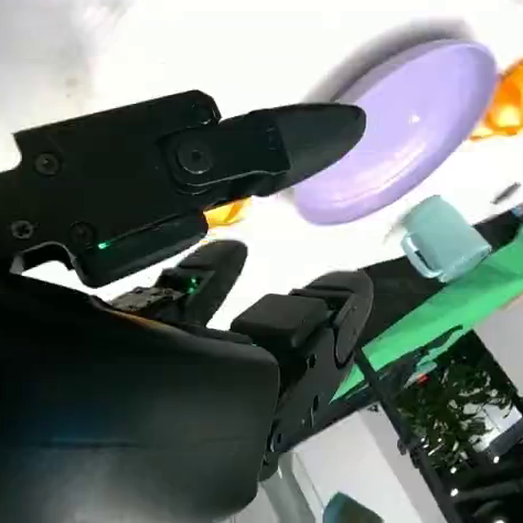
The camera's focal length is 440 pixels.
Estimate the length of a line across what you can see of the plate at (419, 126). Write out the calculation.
True span ≈ 18.3 cm
Opposite edges: (297, 207), (488, 50)
Span in the image = sqrt((488 - 297)^2 + (207 - 50)^2) = 247 px
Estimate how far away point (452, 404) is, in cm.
361.0
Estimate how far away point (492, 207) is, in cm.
74.1
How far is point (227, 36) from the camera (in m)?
0.224
